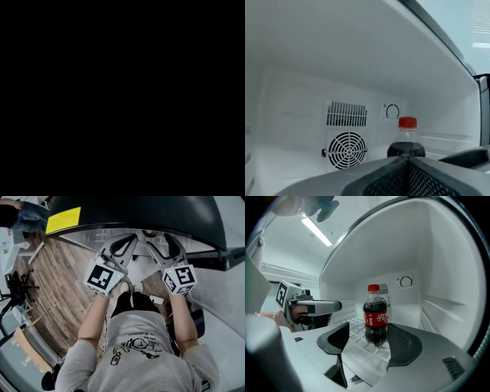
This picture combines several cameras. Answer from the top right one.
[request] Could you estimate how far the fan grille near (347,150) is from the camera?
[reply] Relative to the camera, the fan grille near (347,150) sits at a depth of 24.1cm.
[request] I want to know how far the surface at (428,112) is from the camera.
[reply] Measured from the camera, the surface at (428,112) is 27.9cm away.
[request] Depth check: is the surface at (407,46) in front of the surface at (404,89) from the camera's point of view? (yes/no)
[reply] Yes
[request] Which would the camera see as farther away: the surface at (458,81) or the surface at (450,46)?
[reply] Of the pair the surface at (458,81) and the surface at (450,46), the one farther out is the surface at (458,81).
